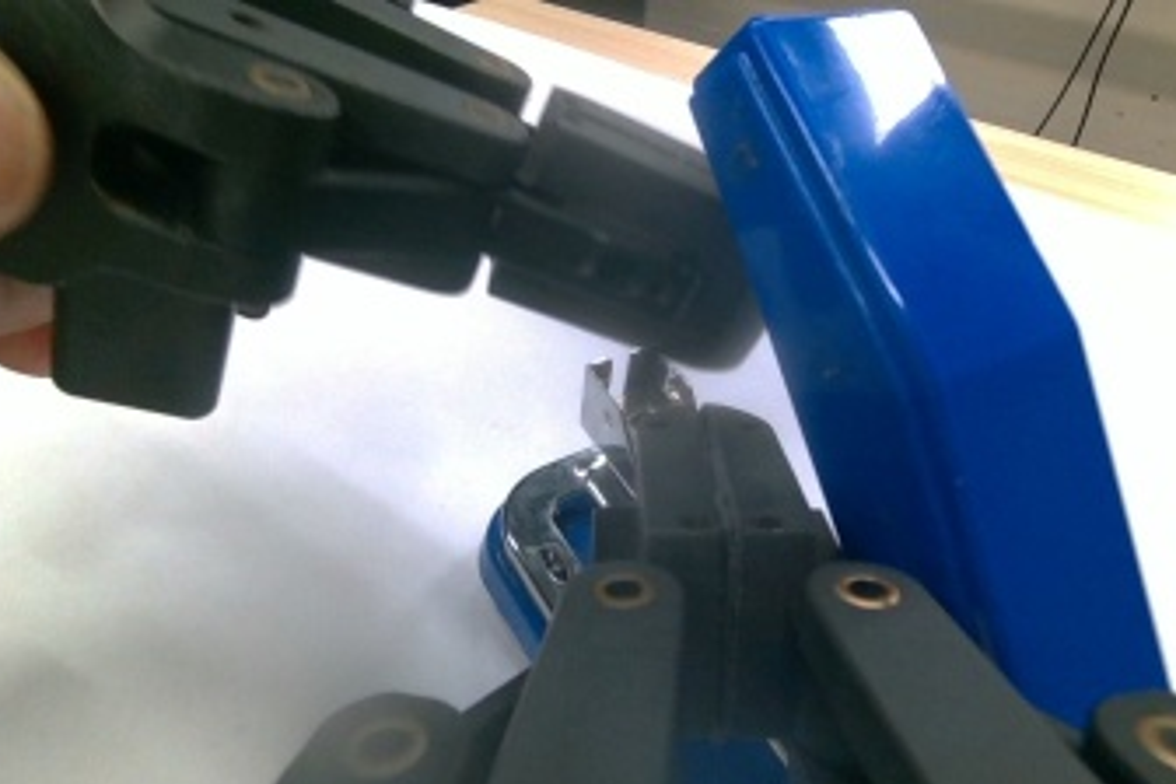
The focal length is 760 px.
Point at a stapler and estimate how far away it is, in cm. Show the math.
Location: (922, 351)
Opposite edges: (799, 411), (1074, 317)
Apparent span = sqrt((1074 - 799)**2 + (411 - 317)**2) = 291 px
True span ~ 3.1 cm
Distance = focal length * true span / apparent span = 760 * 3.1 / 291 = 8.1 cm
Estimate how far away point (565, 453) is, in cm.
17.9
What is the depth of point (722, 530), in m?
0.09
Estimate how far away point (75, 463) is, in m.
0.17
